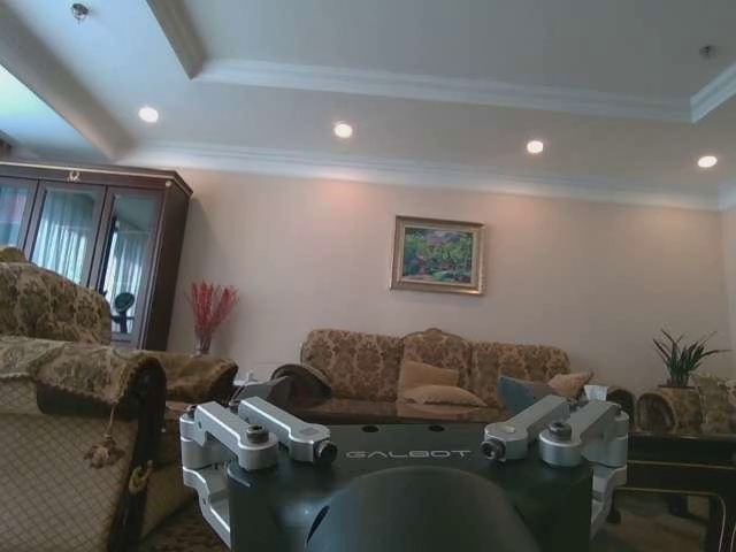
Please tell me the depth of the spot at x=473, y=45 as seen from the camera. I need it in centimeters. The spot at x=473, y=45 sits about 272.0 cm away.
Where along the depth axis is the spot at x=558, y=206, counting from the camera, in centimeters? The depth is 403.8 cm.
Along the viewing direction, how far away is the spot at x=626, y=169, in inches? It's about 152.2 in away.
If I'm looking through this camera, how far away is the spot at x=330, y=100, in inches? I'd say 125.2 in.
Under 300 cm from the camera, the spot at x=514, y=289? nope
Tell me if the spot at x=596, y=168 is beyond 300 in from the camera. nope
